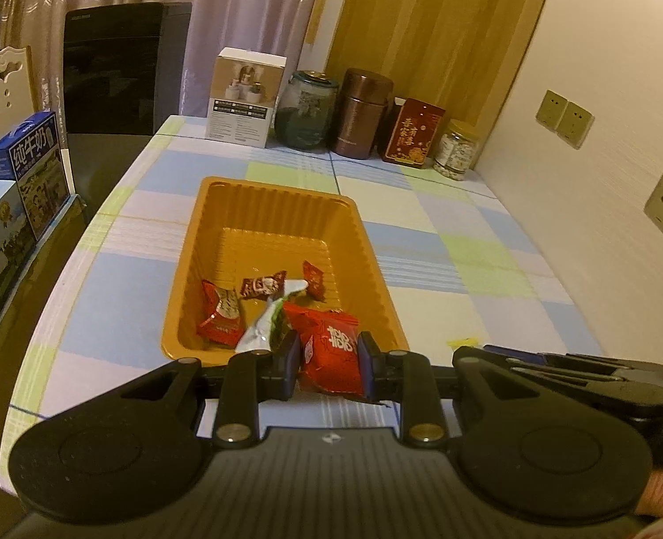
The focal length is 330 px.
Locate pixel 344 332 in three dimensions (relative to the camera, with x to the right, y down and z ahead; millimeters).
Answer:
(6, 30, 155)

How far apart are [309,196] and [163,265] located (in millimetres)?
214

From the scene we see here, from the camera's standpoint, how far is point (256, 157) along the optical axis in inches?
24.14

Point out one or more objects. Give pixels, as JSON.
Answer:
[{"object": "blue milk carton", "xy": [32, 155]}]

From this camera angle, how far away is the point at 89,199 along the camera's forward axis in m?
0.852

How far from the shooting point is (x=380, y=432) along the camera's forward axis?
62mm

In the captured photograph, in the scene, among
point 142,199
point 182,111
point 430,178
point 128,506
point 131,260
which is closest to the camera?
point 128,506

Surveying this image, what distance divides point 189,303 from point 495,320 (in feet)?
1.365

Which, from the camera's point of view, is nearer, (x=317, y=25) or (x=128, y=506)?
(x=128, y=506)

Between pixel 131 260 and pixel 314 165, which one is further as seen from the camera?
pixel 314 165

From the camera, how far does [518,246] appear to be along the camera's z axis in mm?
645

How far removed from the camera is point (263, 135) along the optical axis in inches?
24.86

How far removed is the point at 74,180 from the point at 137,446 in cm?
112.4

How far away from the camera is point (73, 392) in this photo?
0.220 meters

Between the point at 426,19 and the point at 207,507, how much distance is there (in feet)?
2.832

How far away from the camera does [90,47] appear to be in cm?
53.0

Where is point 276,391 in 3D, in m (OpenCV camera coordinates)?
(-0.017, 0.038, 0.097)

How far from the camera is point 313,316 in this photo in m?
0.163
